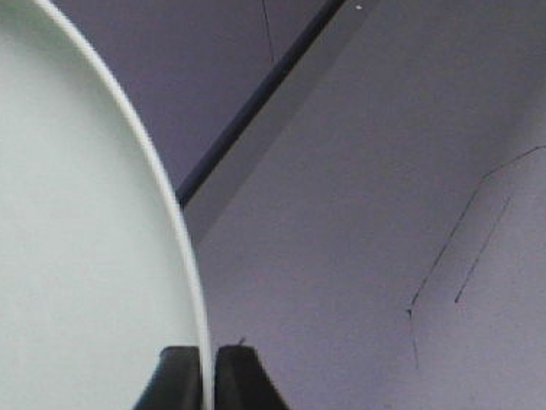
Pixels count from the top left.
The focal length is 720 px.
point x=419, y=51 camera range (feet) = 5.7
depth at point x=267, y=129 (feet) = 5.3
straight-line distance point x=538, y=281 to point x=419, y=51 (feet) = 2.2
point x=293, y=315 distance to camera (feet) = 4.2
point x=77, y=181 depth (from camera) (feet) = 0.5
